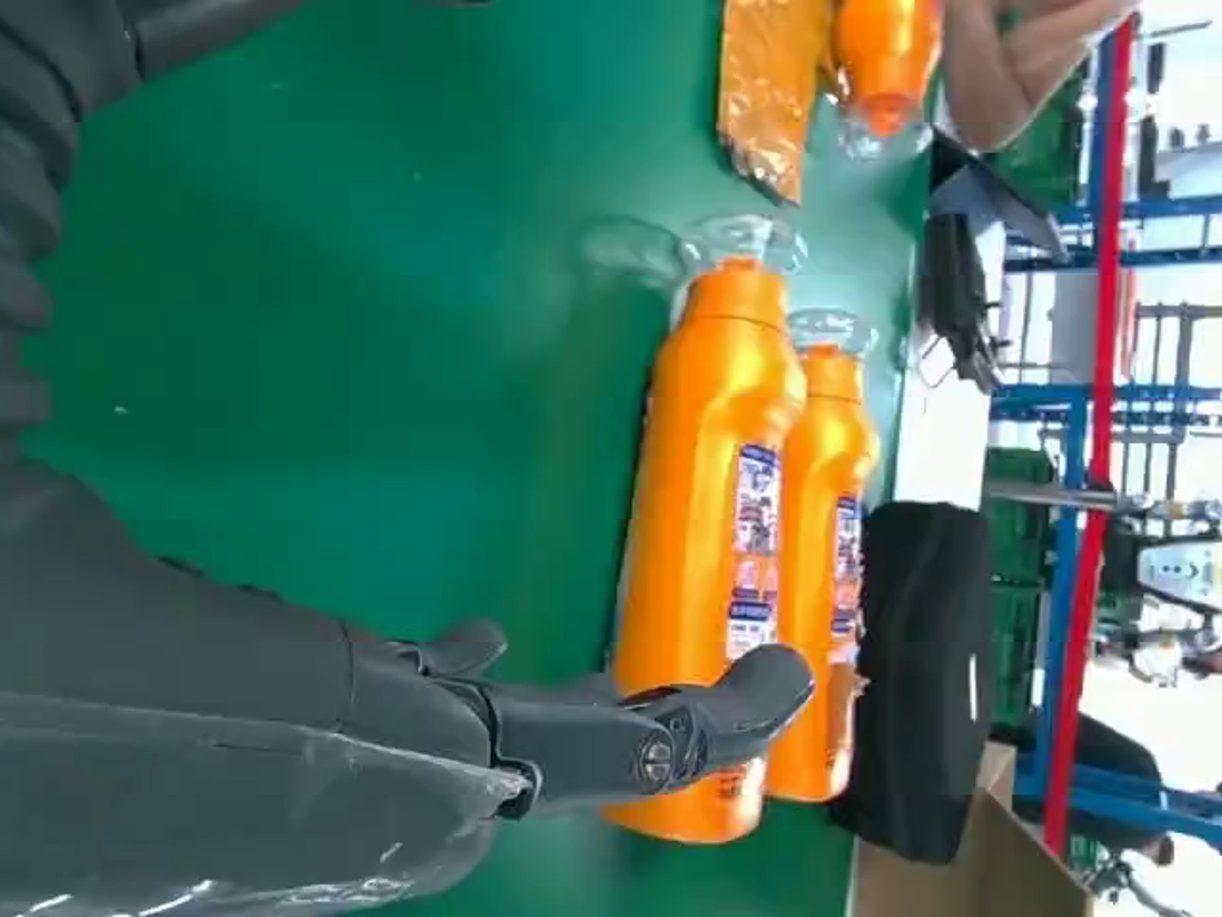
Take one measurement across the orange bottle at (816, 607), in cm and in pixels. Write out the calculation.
Physical size: about 25.8 cm
Edge pixels: (799, 799), (841, 348)
Size in pixels = sqrt((841 - 799)^2 + (799 - 348)^2) = 453 px
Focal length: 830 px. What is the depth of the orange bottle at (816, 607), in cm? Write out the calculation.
Distance from the camera = focal length * physical size / size in pixels = 830 * 25.8 / 453 = 47.3 cm
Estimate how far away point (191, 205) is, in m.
0.209
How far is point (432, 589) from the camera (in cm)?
29.7
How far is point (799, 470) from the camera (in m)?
0.467
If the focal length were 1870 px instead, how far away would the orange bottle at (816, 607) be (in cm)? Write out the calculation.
Distance from the camera = focal length * physical size / size in pixels = 1870 * 25.8 / 453 = 106.5 cm
